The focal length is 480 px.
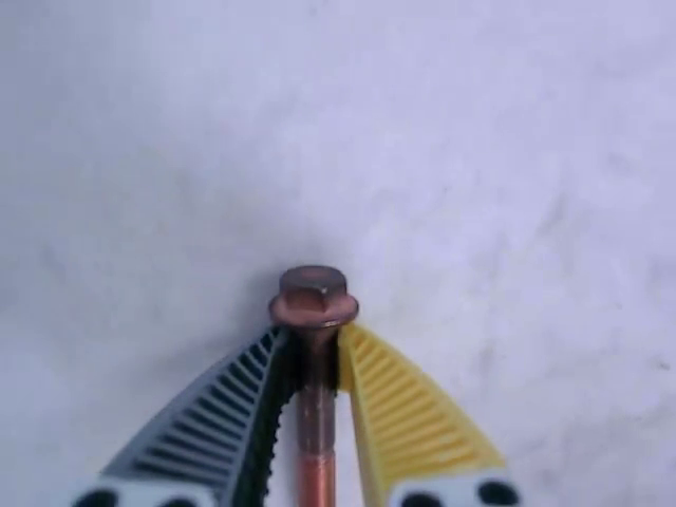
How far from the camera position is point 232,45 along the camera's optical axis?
0.339ft

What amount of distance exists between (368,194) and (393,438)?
5.3 cm

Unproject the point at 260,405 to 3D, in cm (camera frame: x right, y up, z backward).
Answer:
(-1.6, -3.0, -9.5)

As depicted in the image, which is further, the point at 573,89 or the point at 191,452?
the point at 573,89

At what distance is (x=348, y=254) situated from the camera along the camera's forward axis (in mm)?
112

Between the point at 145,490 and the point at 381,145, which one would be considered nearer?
the point at 145,490

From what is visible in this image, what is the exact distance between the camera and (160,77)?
103mm

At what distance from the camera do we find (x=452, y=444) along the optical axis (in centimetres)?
8.8

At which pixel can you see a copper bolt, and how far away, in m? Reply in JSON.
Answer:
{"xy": [313, 316], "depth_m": 0.108}

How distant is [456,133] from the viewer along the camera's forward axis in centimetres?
11.0

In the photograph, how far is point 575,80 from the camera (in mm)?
111

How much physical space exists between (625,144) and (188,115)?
0.334ft

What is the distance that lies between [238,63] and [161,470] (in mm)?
81

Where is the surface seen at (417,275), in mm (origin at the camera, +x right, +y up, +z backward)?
(19, -5, -114)

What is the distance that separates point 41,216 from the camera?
0.352 feet

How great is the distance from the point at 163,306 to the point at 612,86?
11.7 cm

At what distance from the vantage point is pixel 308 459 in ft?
0.39
